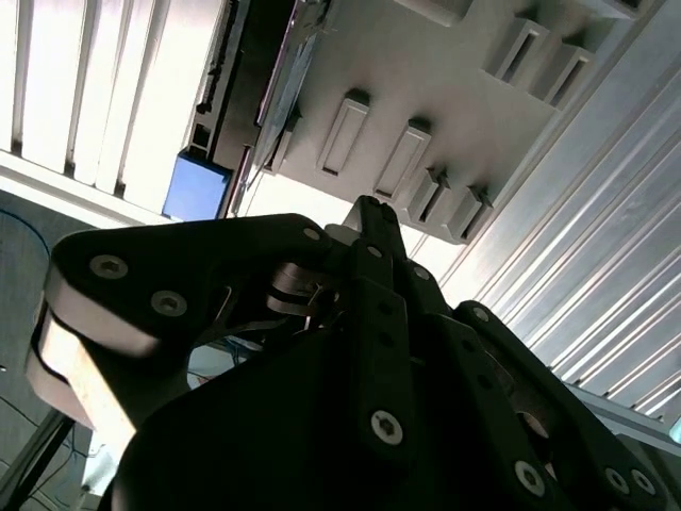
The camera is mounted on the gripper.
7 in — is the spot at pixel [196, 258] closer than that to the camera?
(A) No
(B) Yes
(B) Yes
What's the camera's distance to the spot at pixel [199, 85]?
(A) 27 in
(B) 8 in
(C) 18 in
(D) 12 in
(D) 12 in
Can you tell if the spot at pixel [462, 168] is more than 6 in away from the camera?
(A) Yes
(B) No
(A) Yes
